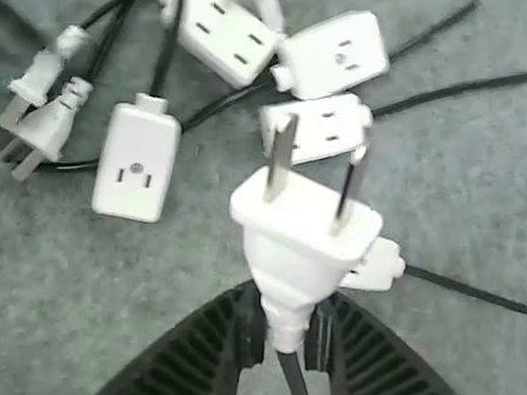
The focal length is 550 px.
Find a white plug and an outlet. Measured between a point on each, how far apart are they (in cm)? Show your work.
White plug: pixel (334, 124), depth ≈ 28.6 cm
Outlet: pixel (220, 32), depth ≈ 26.1 cm
Offset across the image ≈ 6.7 cm
Depth offset = 28.6 - 26.1 = 2.5 cm
Distance = √(offset across the image² + depth offset²) = √(6.7² + 2.5²) = 7.2 cm
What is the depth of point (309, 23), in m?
0.293
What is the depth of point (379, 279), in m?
0.294
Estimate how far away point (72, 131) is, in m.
0.259
